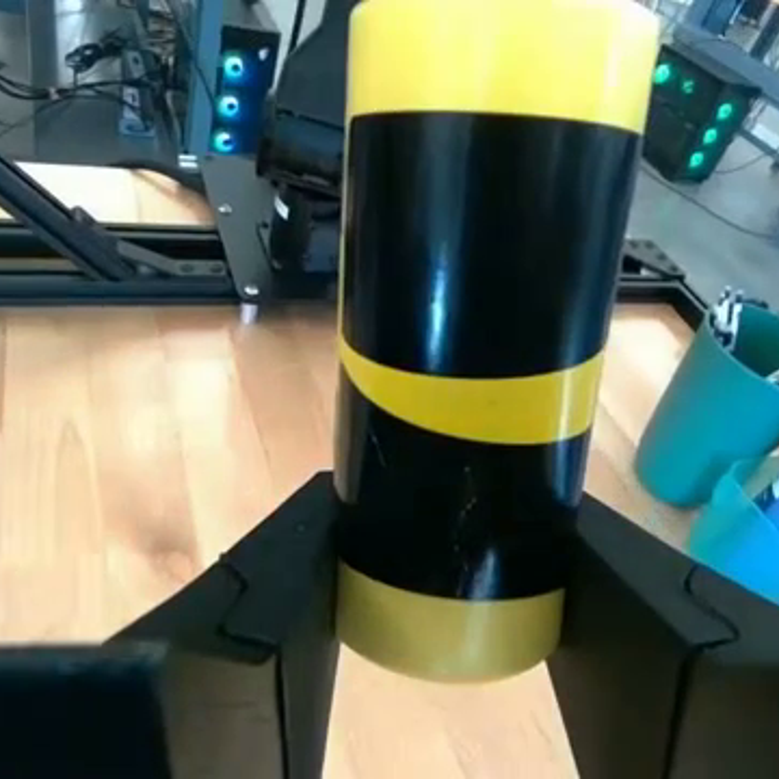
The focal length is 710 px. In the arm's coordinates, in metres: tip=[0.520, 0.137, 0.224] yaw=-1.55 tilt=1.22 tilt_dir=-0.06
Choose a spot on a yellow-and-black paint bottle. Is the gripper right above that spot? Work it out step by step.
Yellow-and-black paint bottle: pixel (474, 325)
Spot straight below the gripper: (443, 505)
Gap right in the image ≈ -0.008 m, after correcting for the viewing angle (in raw pixels, the point is right of the landing spot)
Gap up in the image ≈ -0.010 m, after correcting for the viewing angle (in raw pixels, the point is above the landing spot)
Image right, in the arm's axes = (cos(yaw), sin(yaw)) = (cos(-1.55), sin(-1.55)) = (0.021, -1.000)
Image up, in the arm's axes = (-sin(yaw), cos(yaw)) = (1.000, 0.021)
Move = gap right * image right + gap up * image up = -0.008 * (0.021, -1.000) + (-0.010) * (1.000, 0.021) = (-0.010, 0.008) m
Target = tip + move = (0.520, 0.137) + (-0.010, 0.008) = (0.510, 0.145) m
Length of the move = sqrt((-0.010)^2 + 0.008^2) = 0.013 m
Lined up (within 0.02 m)? 0.013 < 0.02, so yes
